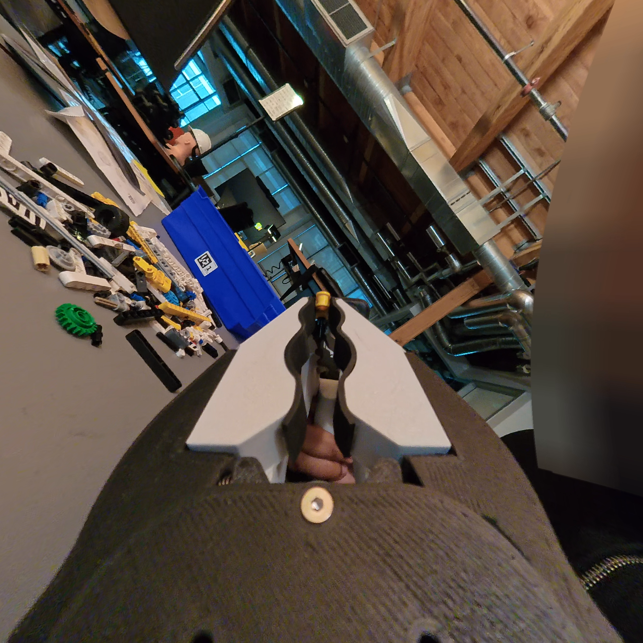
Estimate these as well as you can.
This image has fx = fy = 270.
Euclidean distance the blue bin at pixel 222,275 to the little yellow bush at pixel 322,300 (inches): 16.0
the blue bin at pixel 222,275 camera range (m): 0.487
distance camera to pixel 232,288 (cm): 48.1
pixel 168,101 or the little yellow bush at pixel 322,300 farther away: pixel 168,101
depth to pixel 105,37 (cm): 363.8
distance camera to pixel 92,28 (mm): 3506
